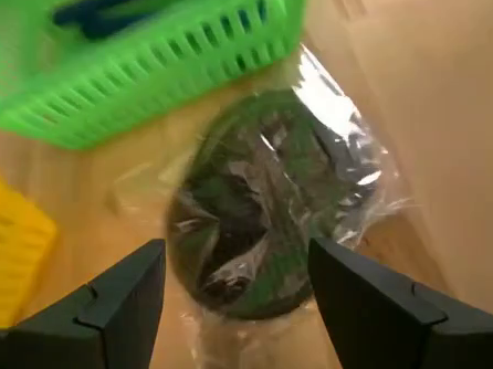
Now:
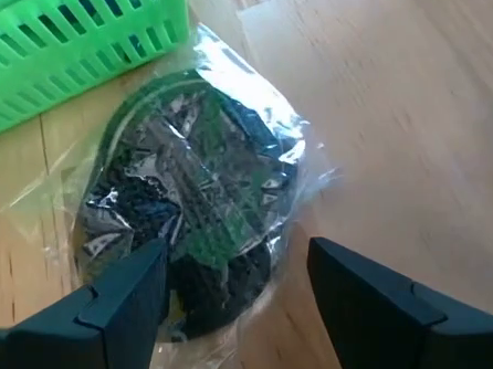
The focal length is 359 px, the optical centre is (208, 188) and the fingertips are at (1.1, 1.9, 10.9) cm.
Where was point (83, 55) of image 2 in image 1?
[206, 67]
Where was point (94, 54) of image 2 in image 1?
[215, 66]
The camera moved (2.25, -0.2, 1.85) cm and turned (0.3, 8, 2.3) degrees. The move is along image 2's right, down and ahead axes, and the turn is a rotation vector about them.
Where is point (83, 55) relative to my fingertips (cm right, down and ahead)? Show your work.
Same point in image 1: (206, 67)
Lens distortion: small
With the camera's turn undone = (206, 67) rotated by (-0.3, -8, -2.3) degrees = (151, 69)
Shift in x = 151 - 83 = 68 px
Pixels from centre = 151 - 208 = -57 px
Depth = (focal length · move right - pixels from centre · move ahead) / shift = (359 · 2.25 - (-57) · 1.85) / 68 = (807.75 - (-105.45)) / 68 = 913.2 / 68 = 13.4 cm
Right of the camera = (x - centre x) · depth / focal length = (83 - 208) · 13.4 / 359 = -4.7 cm
Down from the camera = (y - centre y) · depth / focal length = (55 - 188) · 13.4 / 359 = -5.0 cm
From the fingertips = (right, down, depth) - fingertips = (-4.7, -5.0, 13.4) - (1.1, 1.9, 10.9) = (-5.8, -6.9, 2.5) cm
Would closing now pinch that exact spot? no
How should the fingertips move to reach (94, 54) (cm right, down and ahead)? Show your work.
Same point in image 1: (215, 66)
Lens distortion: small
With the camera's turn undone = (215, 66) rotated by (-0.3, -8, -2.3) degrees = (160, 68)
Shift in x = 160 - 94 = 66 px
Pixels from centre = 160 - 208 = -48 px
Depth = (focal length · move right - pixels from centre · move ahead) / shift = (359 · 2.25 - (-48) · 1.85) / 66 = (807.75 - (-88.8)) / 66 = 896.55 / 66 = 13.6 cm
Right of the camera = (x - centre x) · depth / focal length = (94 - 208) · 13.6 / 359 = -4.3 cm
Down from the camera = (y - centre y) · depth / focal length = (54 - 188) · 13.6 / 359 = -5.1 cm
From the fingertips = (right, down, depth) - fingertips = (-4.3, -5.1, 13.6) - (1.1, 1.9, 10.9) = (-5.4, -7.0, 2.7) cm
Would closing now pinch that exact spot? no
